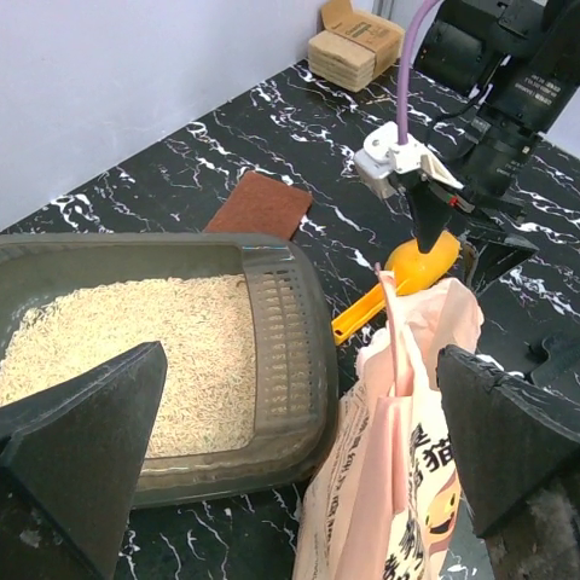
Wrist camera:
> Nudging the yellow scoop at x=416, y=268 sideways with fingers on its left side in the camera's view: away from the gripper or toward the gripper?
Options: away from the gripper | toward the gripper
away from the gripper
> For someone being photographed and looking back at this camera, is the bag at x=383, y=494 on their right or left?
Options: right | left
left
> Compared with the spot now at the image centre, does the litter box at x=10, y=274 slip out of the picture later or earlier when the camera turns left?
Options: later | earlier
later
